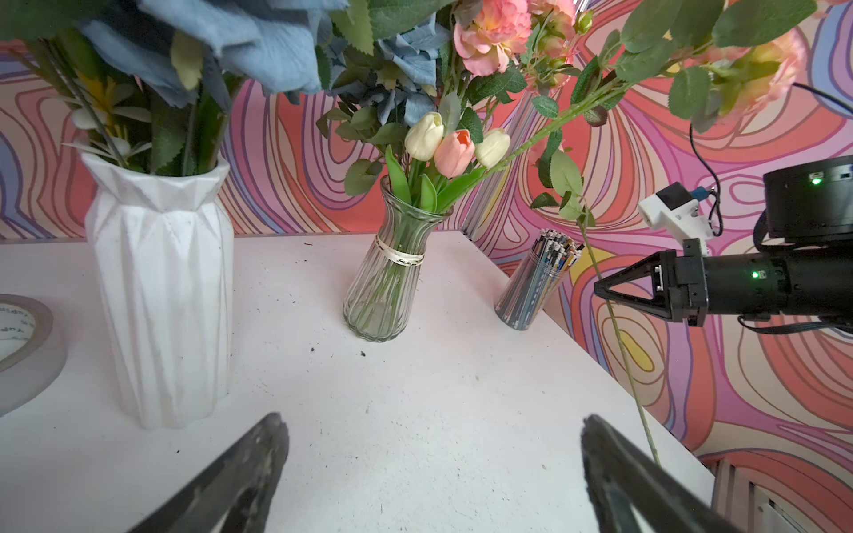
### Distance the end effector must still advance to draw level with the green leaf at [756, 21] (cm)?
It's 10.0 cm.

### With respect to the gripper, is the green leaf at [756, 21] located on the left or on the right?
Right for the green leaf at [756, 21].

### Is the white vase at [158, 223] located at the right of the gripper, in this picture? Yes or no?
no

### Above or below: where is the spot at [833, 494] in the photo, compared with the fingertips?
In the photo, the spot at [833, 494] is below the fingertips.

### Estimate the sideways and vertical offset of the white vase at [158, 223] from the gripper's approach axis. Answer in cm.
Go 15.4 cm left and 3.0 cm up.

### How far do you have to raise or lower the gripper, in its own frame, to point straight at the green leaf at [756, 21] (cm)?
The gripper should go 11.8 cm up.

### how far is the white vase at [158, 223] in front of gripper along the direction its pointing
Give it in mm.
99 mm.

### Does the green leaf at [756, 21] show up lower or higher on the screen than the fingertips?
In the camera image, the green leaf at [756, 21] appears higher than the fingertips.

